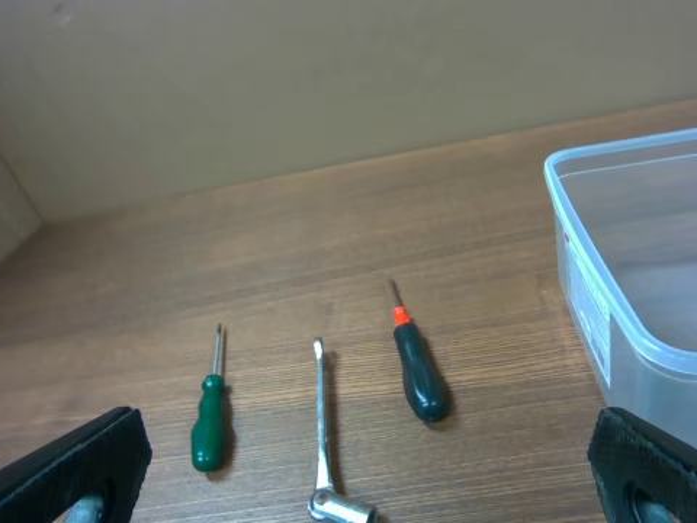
How far from the camera would you say the spot at 256,422 is? Tell me briefly.

12.2 in from the camera.

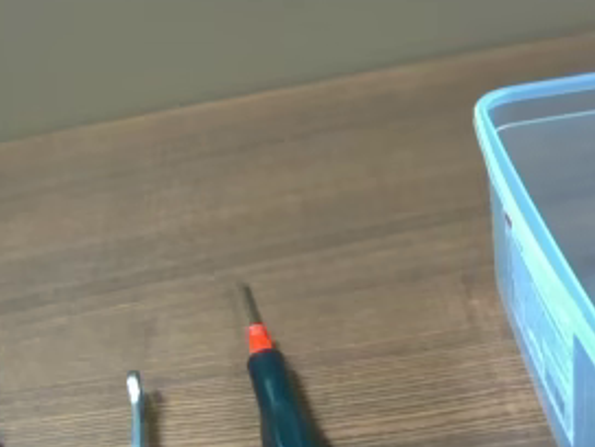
How far from the camera would you say the spot at 119,255 is? Tell me briefly.

17.2 in from the camera.

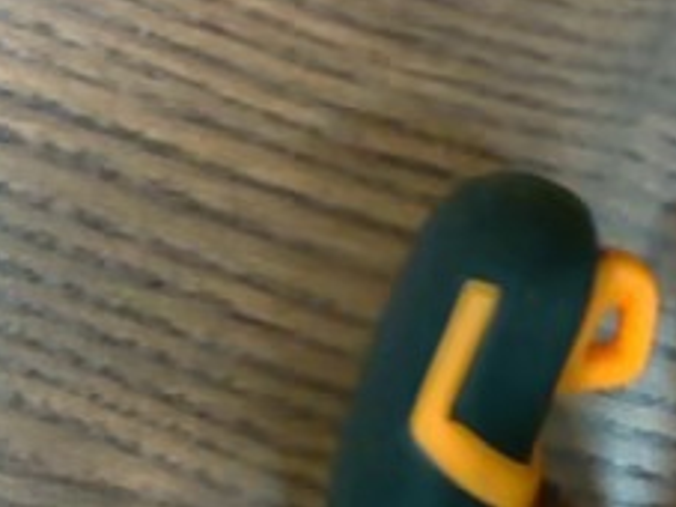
How far from the camera would you say the spot at 153,159 is? Tell me briefly.

3.3 in from the camera.

